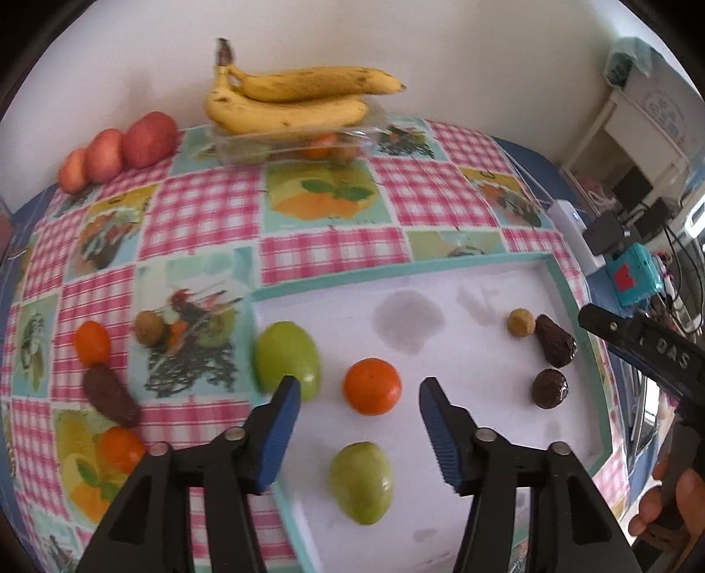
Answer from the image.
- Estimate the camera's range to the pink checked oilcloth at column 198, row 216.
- 0.210m from the camera.
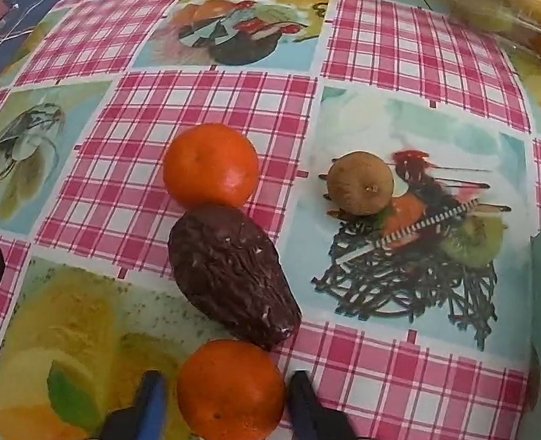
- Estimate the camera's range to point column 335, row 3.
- 0.227m from the camera.
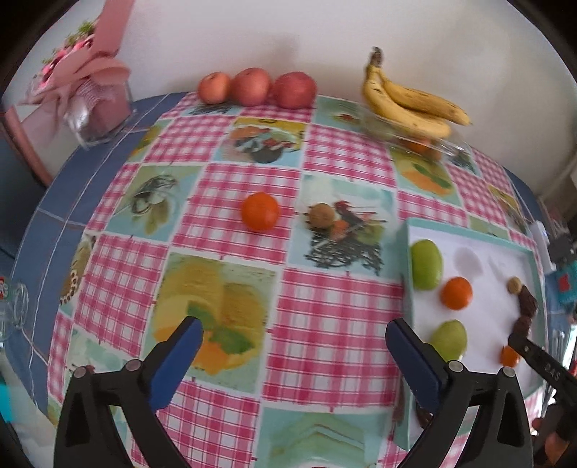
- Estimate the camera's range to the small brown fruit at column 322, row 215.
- 0.212m from the camera.
